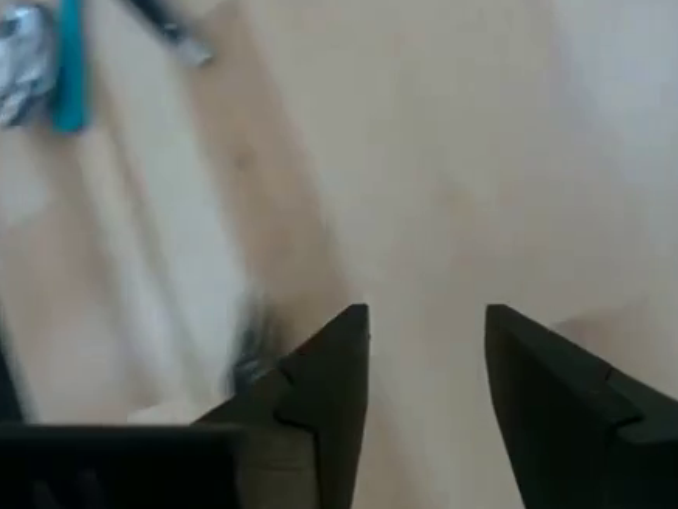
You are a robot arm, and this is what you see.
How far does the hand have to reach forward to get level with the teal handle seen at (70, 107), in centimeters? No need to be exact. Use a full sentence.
In the gripper's forward direction, the gap from the tips to the teal handle seen at (70, 107) measures 12cm.
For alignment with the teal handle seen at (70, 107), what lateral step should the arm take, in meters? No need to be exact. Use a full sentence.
The arm's lateral step to align the jaws with the teal handle seen at (70, 107) is 0.15m left.
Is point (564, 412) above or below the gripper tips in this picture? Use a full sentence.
In the picture, point (564, 412) is below the gripper tips.
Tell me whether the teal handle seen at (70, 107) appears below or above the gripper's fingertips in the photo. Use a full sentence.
In the photo, the teal handle seen at (70, 107) is above the gripper's fingertips.
